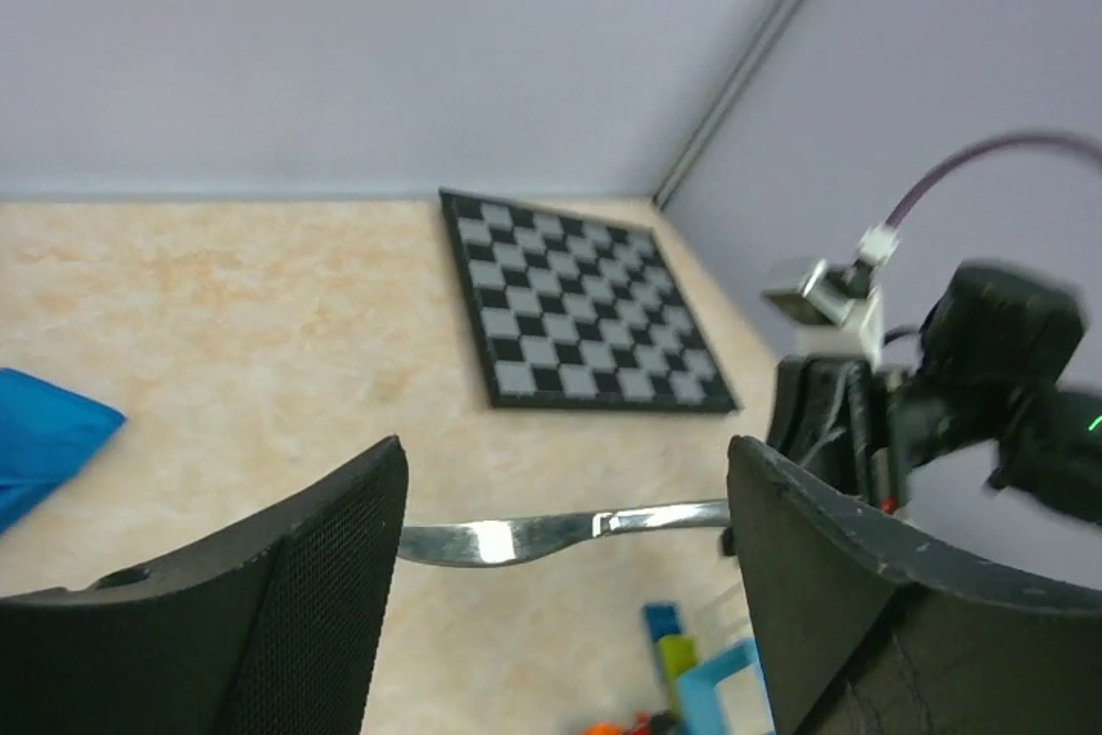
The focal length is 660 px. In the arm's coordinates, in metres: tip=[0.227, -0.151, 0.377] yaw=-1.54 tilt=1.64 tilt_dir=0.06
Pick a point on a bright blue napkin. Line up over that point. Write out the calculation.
Bright blue napkin: pixel (19, 435)
Spot straight below the gripper: below the picture
Offset right in the picture ~ -0.239 m
Offset up in the picture ~ 0.174 m
Picture right, in the arm's axes = (cos(yaw), sin(yaw)) = (cos(-1.54), sin(-1.54)) = (0.031, -1.000)
Picture up, in the arm's axes = (-sin(yaw), cos(yaw)) = (1.000, 0.031)
Move = offset right * picture right + offset up * picture up = -0.239 * (0.031, -1.000) + 0.174 * (1.000, 0.031) = (0.167, 0.244) m
Goal = tip + move = (0.227, -0.151) + (0.167, 0.244) = (0.394, 0.093) m
Distance to move = sqrt(0.167**2 + 0.244**2) = 0.296 m
Lined up to begin with (within 0.02 m)? 0.296 >= 0.02, so no
